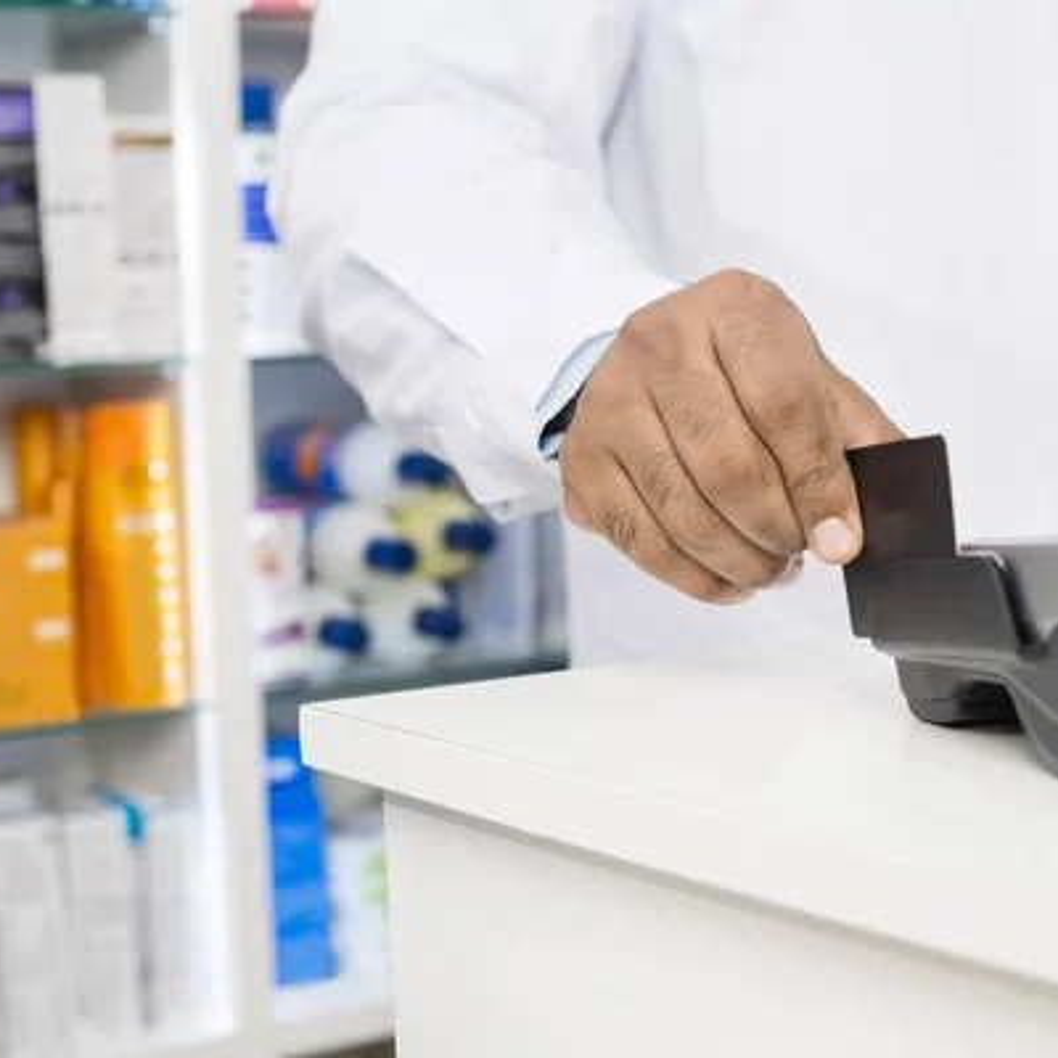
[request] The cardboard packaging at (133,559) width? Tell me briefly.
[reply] About 5 cm, judging by the image.
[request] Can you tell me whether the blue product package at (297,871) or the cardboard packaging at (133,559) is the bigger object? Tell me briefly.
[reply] The cardboard packaging, by longest dimension.
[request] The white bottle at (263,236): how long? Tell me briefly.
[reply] Maybe 16 cm.
